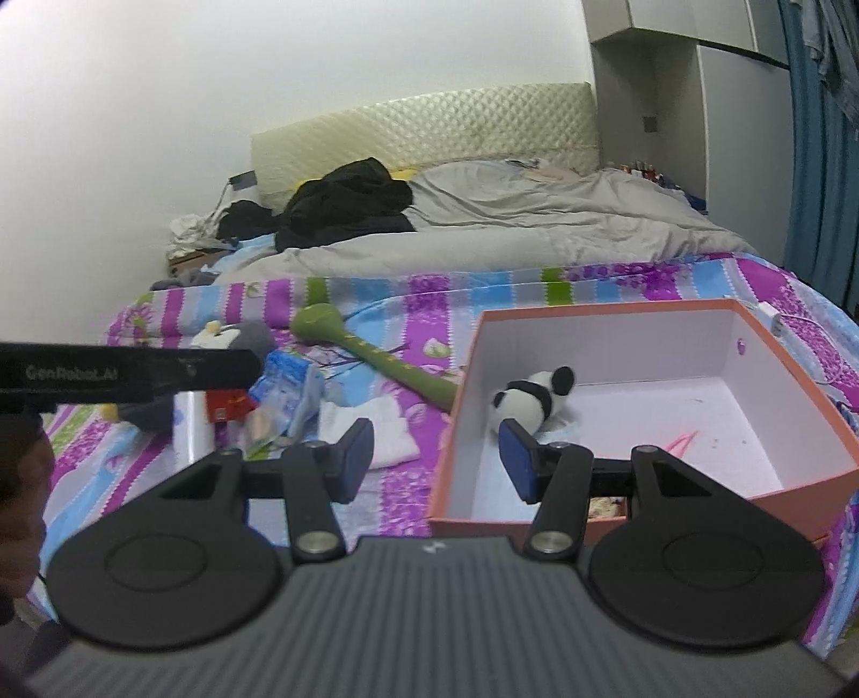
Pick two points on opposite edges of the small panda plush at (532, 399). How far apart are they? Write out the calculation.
True size: about 5.9 cm
Endpoints: (513, 381), (550, 417)
Size in the image = sqrt((550 - 513)^2 + (417 - 381)^2) = 52 px
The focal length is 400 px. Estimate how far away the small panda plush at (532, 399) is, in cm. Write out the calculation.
Distance from the camera = focal length * true size / size in the image = 400 * 5.9 / 52 = 45.4 cm
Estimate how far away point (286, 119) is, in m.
1.854
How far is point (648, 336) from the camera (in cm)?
44.8
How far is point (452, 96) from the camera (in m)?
1.751
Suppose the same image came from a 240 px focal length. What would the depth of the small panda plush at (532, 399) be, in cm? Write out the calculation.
Distance from the camera = focal length * true size / size in the image = 240 * 5.9 / 52 = 27.2 cm
